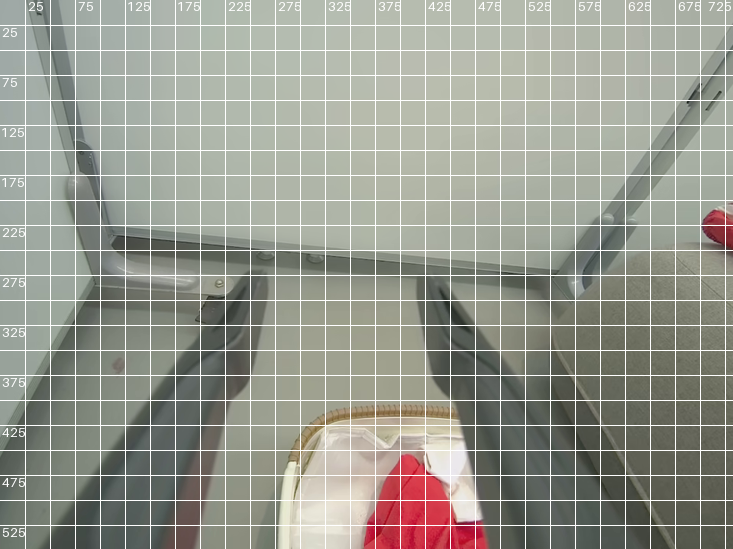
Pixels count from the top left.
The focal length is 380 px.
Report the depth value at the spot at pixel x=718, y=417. Around 40.2 cm
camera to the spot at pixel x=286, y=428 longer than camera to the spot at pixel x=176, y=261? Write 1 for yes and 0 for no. 0
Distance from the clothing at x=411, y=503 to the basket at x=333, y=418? Around 11.3 cm
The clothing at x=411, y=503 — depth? Around 38.1 cm
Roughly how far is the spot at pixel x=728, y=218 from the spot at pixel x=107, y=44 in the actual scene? Around 86.4 cm
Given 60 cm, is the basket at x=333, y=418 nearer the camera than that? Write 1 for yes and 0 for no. 1
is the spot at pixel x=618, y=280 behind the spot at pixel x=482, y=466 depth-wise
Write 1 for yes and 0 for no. 1
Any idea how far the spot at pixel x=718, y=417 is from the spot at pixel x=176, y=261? Around 81.9 cm
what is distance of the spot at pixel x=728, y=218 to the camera Around 52.0 cm
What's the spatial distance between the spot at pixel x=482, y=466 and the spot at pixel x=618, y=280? Around 58.5 cm
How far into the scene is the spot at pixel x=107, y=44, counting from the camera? Around 43.9 cm
